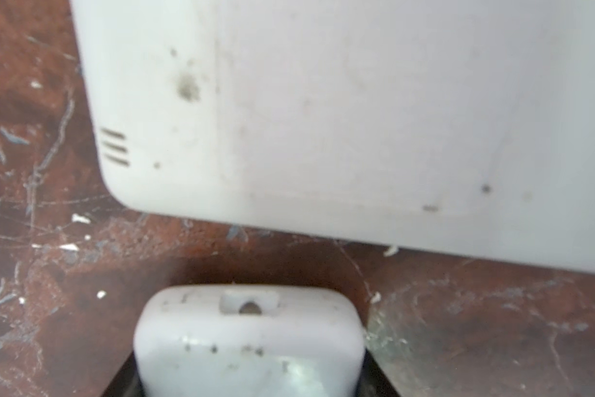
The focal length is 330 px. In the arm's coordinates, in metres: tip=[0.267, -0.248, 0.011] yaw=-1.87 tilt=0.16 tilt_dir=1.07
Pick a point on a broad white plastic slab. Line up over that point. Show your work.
Broad white plastic slab: pixel (248, 380)
Spot straight below the gripper: (252, 367)
Gap right in the image ≈ 0.001 m
Gap up in the image ≈ 0.016 m, ignoring height (the point only appears below the landing spot because of the viewpoint)
Image right, in the arm's axes = (cos(yaw), sin(yaw)) = (cos(-1.87), sin(-1.87)) = (-0.295, -0.956)
Image up, in the arm's axes = (-sin(yaw), cos(yaw)) = (0.956, -0.295)
Move = gap right × image right + gap up × image up = 0.001 × (-0.295, -0.956) + 0.016 × (0.956, -0.295) = (0.015, -0.006) m
Target = tip + move = (0.267, -0.248) + (0.015, -0.006) = (0.282, -0.254) m
Distance to move = √(0.015² + (-0.006)²) = 0.016 m
Already lined up (within 0.02 m)? 0.016 < 0.02, so yes
